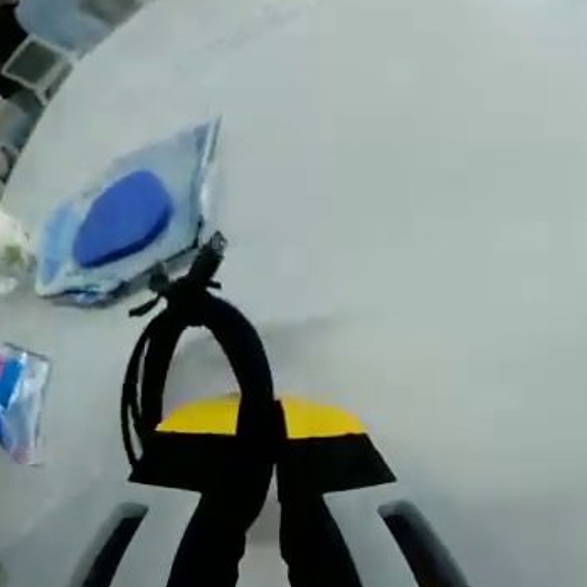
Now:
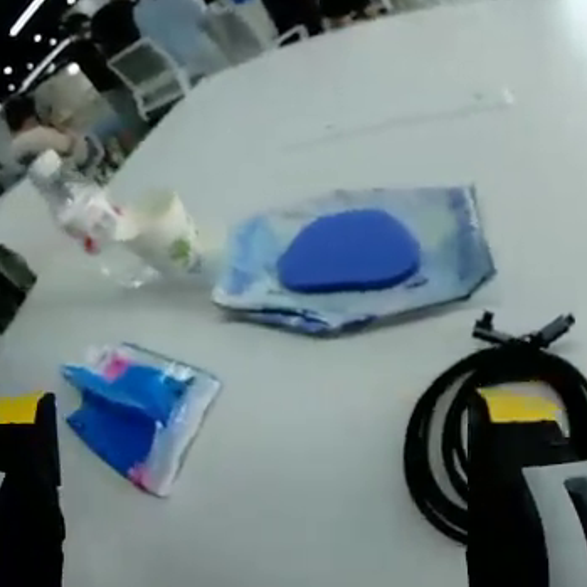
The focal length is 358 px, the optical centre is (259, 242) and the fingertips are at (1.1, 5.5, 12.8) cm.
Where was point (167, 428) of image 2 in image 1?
[11, 411]
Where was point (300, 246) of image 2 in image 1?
[88, 224]
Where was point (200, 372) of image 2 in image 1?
[37, 357]
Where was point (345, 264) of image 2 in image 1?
[114, 233]
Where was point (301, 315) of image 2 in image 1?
[85, 291]
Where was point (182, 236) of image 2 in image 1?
[10, 243]
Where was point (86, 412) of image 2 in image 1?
out of view
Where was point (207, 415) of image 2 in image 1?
[45, 392]
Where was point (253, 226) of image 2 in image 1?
[62, 214]
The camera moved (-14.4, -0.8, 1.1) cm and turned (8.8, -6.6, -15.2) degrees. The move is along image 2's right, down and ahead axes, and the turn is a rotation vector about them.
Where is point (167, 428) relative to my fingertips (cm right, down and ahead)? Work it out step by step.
Match in image 1: (11, 411)
Lens distortion: too large to triangulate
Estimated depth ~ 20.2 cm
Right of the camera ~ -5.9 cm
Down from the camera ~ 11.9 cm
From the fingertips = (right, down, depth) - fingertips = (-5.9, 11.9, 20.2) - (1.1, 5.5, 12.8) = (-7.0, 6.4, 7.4) cm
Between the fingers? no
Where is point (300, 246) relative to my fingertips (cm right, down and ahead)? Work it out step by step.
Match in image 1: (88, 224)
Lens distortion: too large to triangulate
Estimated depth ~ 28.7 cm
Right of the camera = (x - centre x) * depth / focal length = (300 - 259) * 28.7 / 358 = 3.3 cm
Down from the camera = (y - centre y) * depth / focal length = (246 - 242) * 28.7 / 358 = 0.3 cm
From the fingertips = (right, down, depth) - fingertips = (3.3, 0.3, 28.7) - (1.1, 5.5, 12.8) = (2.2, -5.2, 15.9) cm
Between the fingers? no
